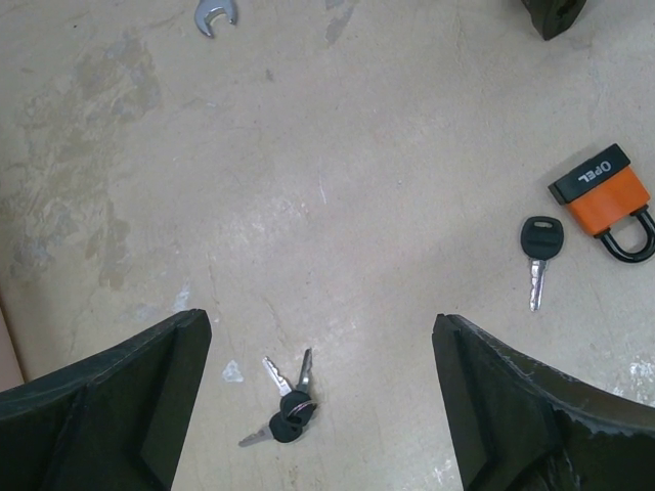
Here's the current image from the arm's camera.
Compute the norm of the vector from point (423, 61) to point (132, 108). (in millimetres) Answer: roughly 244 mm
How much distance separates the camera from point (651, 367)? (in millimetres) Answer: roughly 269 mm
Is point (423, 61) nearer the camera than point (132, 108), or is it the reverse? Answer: point (423, 61)
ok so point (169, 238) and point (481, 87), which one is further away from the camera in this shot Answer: point (169, 238)
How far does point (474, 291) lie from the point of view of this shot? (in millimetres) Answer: roughly 299 mm
